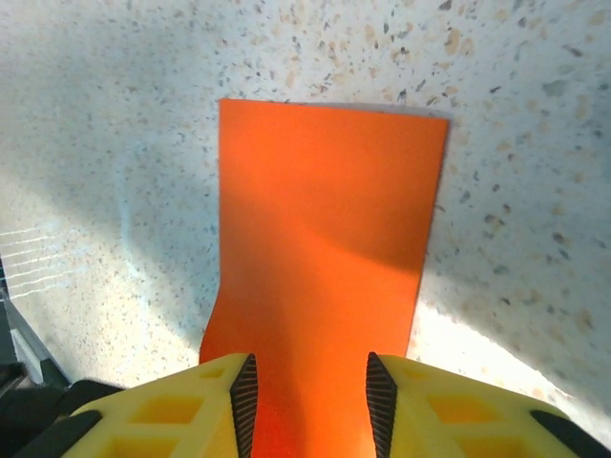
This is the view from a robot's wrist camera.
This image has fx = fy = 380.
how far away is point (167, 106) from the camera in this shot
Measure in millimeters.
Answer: 177
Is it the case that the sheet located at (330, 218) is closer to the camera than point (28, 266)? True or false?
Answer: True
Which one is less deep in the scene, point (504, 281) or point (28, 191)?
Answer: point (504, 281)
